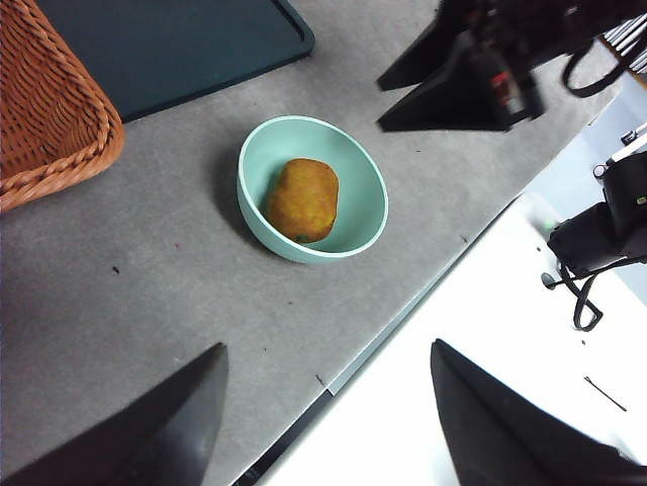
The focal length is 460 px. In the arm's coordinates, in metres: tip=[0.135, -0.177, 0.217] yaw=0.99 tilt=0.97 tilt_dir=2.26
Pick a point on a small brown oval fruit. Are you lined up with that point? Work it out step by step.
Small brown oval fruit: pixel (301, 205)
Going straight down, the gripper lands at: (203, 452)
Gap right in the image ~ 0.038 m
Gap up in the image ~ 0.160 m
Image right, in the arm's axes = (cos(yaw), sin(yaw)) = (cos(0.99), sin(0.99)) = (0.549, 0.836)
Image up, in the arm's axes = (-sin(yaw), cos(yaw)) = (-0.836, 0.549)
Move = gap right * image right + gap up * image up = 0.038 * (0.549, 0.836) + 0.160 * (-0.836, 0.549) = (-0.113, 0.120) m
Goal = tip + move = (0.135, -0.177) + (-0.113, 0.120) = (0.022, -0.057) m
Length of the move = sqrt((-0.113)**2 + 0.120**2) = 0.165 m
Lined up (within 0.02 m)? 0.165 >= 0.02, so no
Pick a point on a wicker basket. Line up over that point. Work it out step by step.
Wicker basket: pixel (62, 127)
Going straight down, the gripper lands at: (203, 452)
Gap right in the image ~ -0.122 m
Gap up in the image ~ 0.178 m
Image right, in the arm's axes = (cos(yaw), sin(yaw)) = (cos(0.99), sin(0.99)) = (0.549, 0.836)
Image up, in the arm's axes = (-sin(yaw), cos(yaw)) = (-0.836, 0.549)
Move = gap right * image right + gap up * image up = -0.122 * (0.549, 0.836) + 0.178 * (-0.836, 0.549) = (-0.216, -0.004) m
Goal = tip + move = (0.135, -0.177) + (-0.216, -0.004) = (-0.081, -0.181) m
Length of the move = sqrt((-0.216)**2 + (-0.004)**2) = 0.216 m
Lined up already (within 0.02 m)? 0.216 >= 0.02, so no
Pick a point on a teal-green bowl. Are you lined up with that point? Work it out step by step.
Teal-green bowl: pixel (284, 139)
Going straight down, the gripper lands at: (203, 452)
Gap right in the image ~ 0.025 m
Gap up in the image ~ 0.229 m
Image right, in the arm's axes = (cos(yaw), sin(yaw)) = (cos(0.99), sin(0.99)) = (0.549, 0.836)
Image up, in the arm's axes = (-sin(yaw), cos(yaw)) = (-0.836, 0.549)
Move = gap right * image right + gap up * image up = 0.025 * (0.549, 0.836) + 0.229 * (-0.836, 0.549) = (-0.178, 0.147) m
Goal = tip + move = (0.135, -0.177) + (-0.178, 0.147) = (-0.043, -0.030) m
Length of the move = sqrt((-0.178)**2 + 0.147**2) = 0.231 m
Lined up (within 0.02 m)? 0.231 >= 0.02, so no
